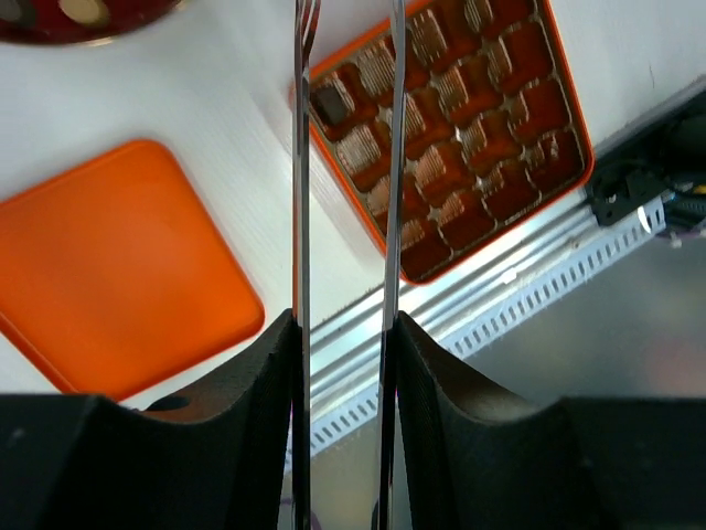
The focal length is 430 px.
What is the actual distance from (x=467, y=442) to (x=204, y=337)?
362mm

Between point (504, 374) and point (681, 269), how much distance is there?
23.6 cm

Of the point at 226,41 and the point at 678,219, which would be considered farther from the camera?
the point at 678,219

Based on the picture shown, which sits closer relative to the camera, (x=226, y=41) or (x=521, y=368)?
(x=226, y=41)

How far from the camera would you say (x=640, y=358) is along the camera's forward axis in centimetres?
52.8

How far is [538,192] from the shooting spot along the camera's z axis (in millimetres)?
355

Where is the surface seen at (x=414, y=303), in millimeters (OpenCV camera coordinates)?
(59, 35, 425)

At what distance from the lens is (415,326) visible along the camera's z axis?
129 mm

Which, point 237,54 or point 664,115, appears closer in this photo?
point 237,54

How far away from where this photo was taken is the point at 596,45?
1.210 ft

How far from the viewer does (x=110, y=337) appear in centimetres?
36.6

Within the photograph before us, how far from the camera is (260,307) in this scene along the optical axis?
15.23 inches

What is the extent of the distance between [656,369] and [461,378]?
59.0cm

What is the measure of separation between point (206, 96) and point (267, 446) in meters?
0.294

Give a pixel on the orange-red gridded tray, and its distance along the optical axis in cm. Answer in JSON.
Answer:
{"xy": [575, 176], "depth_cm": 35.5}

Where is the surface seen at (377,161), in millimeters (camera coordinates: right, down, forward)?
(19, -83, 340)

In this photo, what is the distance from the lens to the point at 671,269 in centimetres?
48.7

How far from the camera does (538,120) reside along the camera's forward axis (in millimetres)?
342
